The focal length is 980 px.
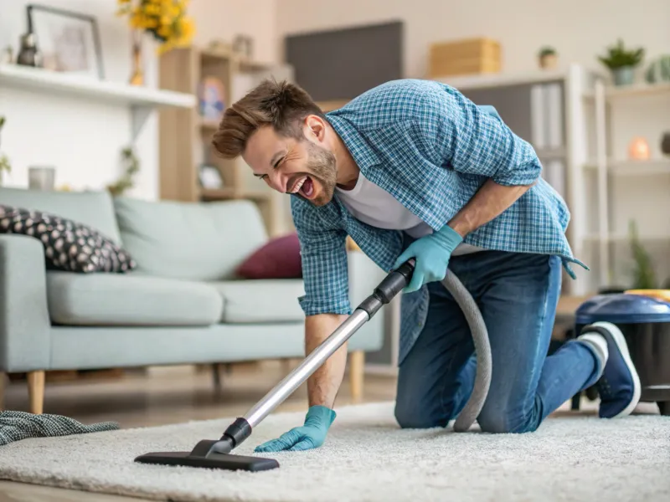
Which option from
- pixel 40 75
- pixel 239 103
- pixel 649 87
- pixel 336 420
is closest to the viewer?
pixel 239 103

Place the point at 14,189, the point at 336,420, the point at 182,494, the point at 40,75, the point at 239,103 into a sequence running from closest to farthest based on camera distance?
the point at 182,494
the point at 239,103
the point at 336,420
the point at 14,189
the point at 40,75

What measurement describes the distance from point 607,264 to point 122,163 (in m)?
2.82

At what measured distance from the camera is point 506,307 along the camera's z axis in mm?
2230

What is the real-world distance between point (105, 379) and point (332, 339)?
10.4ft

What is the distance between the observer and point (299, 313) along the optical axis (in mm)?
3602

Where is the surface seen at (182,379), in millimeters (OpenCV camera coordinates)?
(-766, 644, 4887)

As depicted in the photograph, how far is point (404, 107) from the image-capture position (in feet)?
6.23

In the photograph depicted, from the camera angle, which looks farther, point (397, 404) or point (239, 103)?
point (397, 404)

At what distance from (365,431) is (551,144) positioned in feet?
12.1

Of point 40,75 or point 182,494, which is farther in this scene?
point 40,75

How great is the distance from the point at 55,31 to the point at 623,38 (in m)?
3.24

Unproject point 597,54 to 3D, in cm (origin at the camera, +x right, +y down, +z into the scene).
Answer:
(157, -117, 584)

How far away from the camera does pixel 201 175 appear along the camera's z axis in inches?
224

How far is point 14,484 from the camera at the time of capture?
169cm

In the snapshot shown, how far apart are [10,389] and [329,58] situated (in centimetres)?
335

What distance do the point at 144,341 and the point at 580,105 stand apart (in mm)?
3486

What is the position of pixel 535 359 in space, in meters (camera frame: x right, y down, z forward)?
(0.46, 0.25, 2.24)

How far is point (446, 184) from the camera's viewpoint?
1994 mm

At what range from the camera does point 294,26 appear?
6789 millimetres

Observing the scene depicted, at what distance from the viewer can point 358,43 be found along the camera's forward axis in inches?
257

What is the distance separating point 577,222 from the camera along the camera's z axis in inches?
220

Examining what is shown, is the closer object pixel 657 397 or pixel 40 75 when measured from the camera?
pixel 657 397
